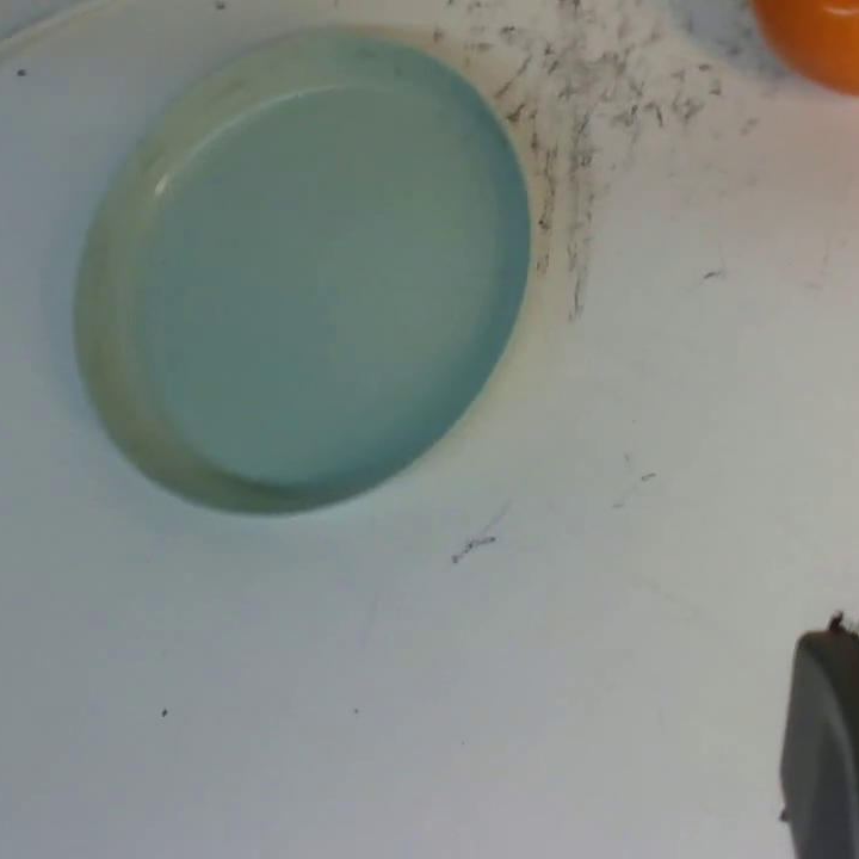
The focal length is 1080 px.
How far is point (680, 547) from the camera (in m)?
0.345
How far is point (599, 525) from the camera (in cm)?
35.5
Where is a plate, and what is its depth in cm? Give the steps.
Pixel: (303, 270)
Edges: (179, 492), (428, 56)
Size in pixels = √((428 - 179)² + (492 - 56)²) = 502 px
Real size ≈ 18.7 cm
Distance from the camera = focal length · real size / size in pixels = 1080 · 18.7 / 502 = 40.2 cm
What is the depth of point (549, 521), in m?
0.362
